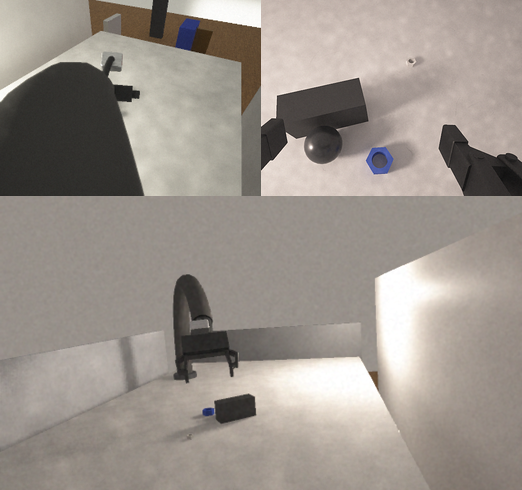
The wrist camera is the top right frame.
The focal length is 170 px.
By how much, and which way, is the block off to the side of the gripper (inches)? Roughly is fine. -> left 2
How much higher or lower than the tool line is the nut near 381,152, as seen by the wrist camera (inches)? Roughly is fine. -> down 2
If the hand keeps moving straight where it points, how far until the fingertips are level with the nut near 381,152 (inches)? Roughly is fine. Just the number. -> 2
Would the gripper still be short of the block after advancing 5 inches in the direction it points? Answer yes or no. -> no
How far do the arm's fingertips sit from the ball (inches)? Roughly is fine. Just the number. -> 3
